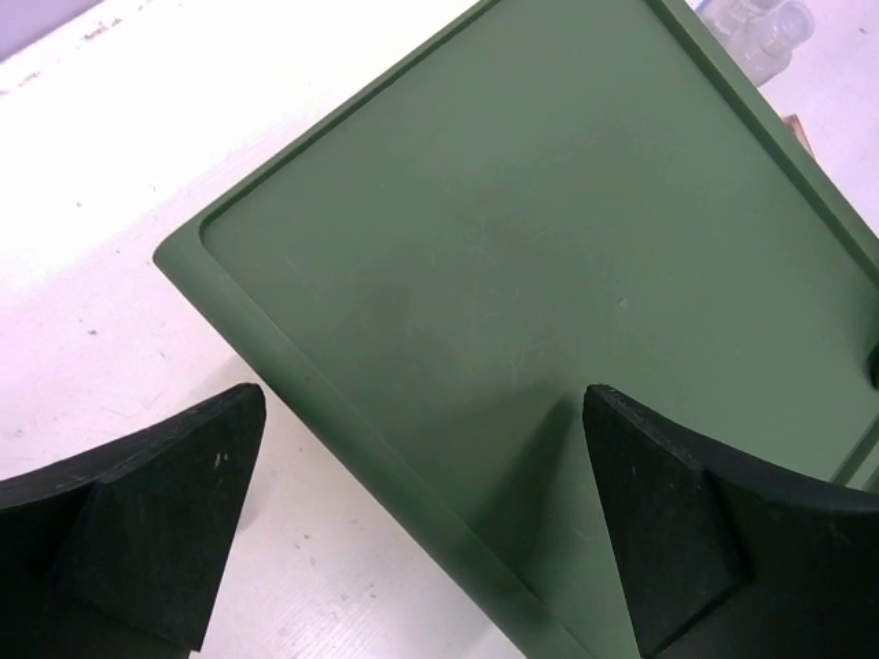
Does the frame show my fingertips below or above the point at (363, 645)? above
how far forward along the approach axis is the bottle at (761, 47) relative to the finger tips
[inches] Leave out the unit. 10.9
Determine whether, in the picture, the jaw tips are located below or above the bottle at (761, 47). below
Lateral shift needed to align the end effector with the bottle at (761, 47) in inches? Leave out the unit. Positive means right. 8.2
